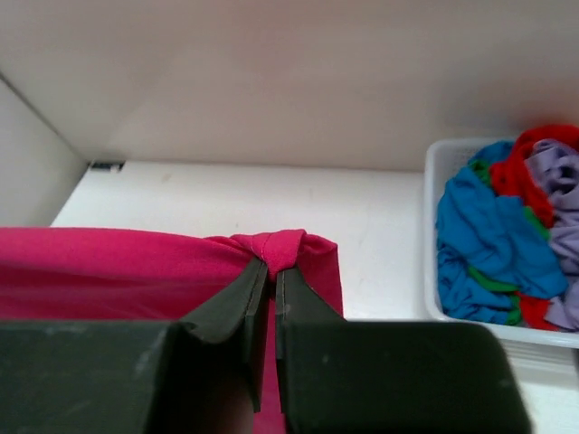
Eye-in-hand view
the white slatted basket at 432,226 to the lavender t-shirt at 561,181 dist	17 centimetres
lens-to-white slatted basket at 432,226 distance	55 centimetres
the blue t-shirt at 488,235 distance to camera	50 centimetres
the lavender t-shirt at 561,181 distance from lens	44 centimetres
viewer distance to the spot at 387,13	48 centimetres
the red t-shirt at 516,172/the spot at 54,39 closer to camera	The red t-shirt at 516,172
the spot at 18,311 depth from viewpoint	17 centimetres
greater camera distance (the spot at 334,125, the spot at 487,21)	The spot at 334,125
